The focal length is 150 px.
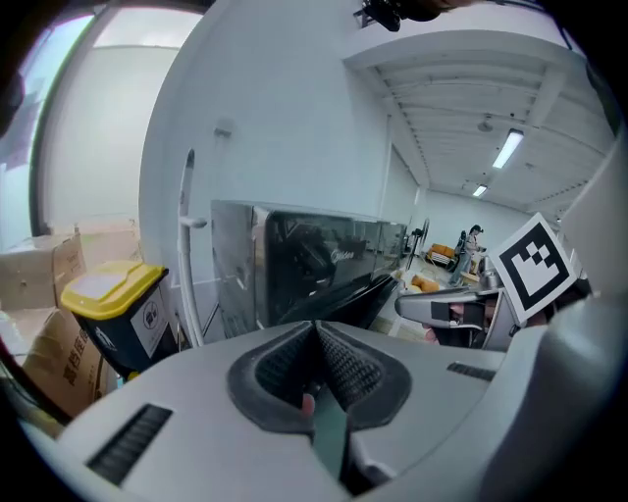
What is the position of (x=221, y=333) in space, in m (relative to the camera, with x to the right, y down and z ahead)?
(-0.496, 0.459, 0.670)

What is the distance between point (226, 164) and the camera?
0.670 m

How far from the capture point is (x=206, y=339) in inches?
24.32

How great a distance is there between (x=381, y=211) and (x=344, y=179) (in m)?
1.028

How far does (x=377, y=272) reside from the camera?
0.305 metres

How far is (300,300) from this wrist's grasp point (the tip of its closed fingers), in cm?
5.9

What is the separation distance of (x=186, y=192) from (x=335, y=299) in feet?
1.210

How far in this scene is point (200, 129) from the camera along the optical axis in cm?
51.6

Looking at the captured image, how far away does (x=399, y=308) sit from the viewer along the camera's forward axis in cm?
16.8

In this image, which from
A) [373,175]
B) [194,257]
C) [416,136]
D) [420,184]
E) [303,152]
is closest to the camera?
[194,257]

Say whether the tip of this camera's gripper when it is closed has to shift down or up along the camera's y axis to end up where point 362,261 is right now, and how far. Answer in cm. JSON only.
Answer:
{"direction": "up", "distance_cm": 3.3}

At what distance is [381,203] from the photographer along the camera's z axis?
2.043 metres

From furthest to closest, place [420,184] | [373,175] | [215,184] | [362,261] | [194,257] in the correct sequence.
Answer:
1. [420,184]
2. [373,175]
3. [215,184]
4. [194,257]
5. [362,261]

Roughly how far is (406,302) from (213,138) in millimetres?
988

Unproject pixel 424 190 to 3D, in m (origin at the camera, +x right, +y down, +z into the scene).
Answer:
(4.219, -2.233, 4.637)

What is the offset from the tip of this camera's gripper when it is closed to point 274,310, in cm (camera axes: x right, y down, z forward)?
(-4.9, 1.2, 3.9)

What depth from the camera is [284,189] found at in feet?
3.151

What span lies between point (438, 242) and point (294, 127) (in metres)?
6.162

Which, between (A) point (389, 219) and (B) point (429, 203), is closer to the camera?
(A) point (389, 219)

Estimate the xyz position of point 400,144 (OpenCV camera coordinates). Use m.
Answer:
(1.722, -2.059, 2.301)

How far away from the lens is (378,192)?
6.336 ft

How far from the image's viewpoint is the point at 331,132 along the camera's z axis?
106.5 centimetres

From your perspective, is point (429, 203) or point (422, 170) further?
point (429, 203)

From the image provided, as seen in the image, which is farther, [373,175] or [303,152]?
[373,175]

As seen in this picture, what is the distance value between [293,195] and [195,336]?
97.3 cm

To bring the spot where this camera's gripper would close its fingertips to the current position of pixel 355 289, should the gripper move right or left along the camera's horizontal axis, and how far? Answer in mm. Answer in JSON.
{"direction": "right", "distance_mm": 69}

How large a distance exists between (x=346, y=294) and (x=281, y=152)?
0.972 meters
